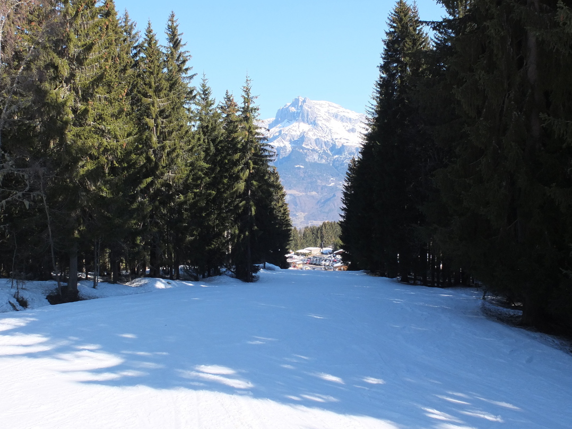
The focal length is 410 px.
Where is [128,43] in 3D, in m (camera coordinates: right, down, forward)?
(-9.83, -10.69, 25.02)

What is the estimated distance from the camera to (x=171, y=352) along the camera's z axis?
714 cm

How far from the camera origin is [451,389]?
605 centimetres

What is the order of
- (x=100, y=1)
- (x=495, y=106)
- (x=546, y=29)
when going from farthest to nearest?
(x=100, y=1)
(x=495, y=106)
(x=546, y=29)

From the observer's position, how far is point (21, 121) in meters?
15.1

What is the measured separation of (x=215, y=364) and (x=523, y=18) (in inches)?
406

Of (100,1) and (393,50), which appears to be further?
(393,50)

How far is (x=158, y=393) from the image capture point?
5.20m

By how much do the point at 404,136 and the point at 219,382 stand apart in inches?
742

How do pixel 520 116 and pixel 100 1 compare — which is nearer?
pixel 520 116

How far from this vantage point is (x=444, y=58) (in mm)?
13202

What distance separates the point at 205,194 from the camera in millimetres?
26727

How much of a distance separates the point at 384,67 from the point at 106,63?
1579 cm

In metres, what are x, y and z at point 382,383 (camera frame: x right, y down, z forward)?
(1.43, 2.49, 6.08)

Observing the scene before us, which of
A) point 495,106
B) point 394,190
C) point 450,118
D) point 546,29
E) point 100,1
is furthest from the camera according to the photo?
point 394,190

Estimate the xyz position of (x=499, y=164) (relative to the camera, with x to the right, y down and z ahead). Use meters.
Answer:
(5.52, -1.30, 10.70)

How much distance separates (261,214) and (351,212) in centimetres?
1063

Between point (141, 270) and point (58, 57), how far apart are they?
50.9 feet

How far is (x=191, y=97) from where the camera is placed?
34.3m

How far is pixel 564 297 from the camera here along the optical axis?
9.29 m

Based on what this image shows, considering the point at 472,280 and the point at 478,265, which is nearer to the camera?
the point at 478,265

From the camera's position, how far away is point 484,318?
38.7ft

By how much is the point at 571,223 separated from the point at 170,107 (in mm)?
20333
